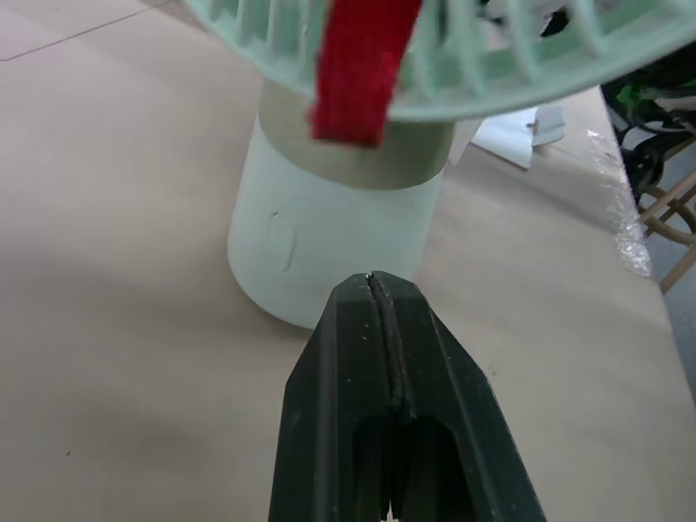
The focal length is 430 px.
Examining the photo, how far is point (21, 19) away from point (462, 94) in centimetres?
28.4

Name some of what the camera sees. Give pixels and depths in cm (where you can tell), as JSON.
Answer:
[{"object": "small oval dimple", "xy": [285, 243], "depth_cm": 13.5}, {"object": "red strip", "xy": [353, 71]}]

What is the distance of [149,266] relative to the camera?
159 mm

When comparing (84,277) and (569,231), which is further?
(569,231)

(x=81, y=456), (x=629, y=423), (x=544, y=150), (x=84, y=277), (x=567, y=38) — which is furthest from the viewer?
(x=544, y=150)

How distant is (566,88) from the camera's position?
0.07 metres

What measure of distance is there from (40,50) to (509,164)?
300 mm

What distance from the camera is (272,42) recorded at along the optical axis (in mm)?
79

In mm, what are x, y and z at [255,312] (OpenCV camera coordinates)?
(-34, 21, 161)

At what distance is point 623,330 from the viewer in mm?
225

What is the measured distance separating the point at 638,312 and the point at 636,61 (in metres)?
0.22

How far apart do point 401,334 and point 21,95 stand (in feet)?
0.75

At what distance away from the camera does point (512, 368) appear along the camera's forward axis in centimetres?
18.3

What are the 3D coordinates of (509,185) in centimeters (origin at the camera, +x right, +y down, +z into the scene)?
(11.2, -5.0, 29.3)

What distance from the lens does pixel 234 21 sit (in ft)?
0.27

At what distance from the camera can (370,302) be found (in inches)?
3.01

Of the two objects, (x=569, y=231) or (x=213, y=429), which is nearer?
(x=213, y=429)

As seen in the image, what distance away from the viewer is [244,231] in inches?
5.80
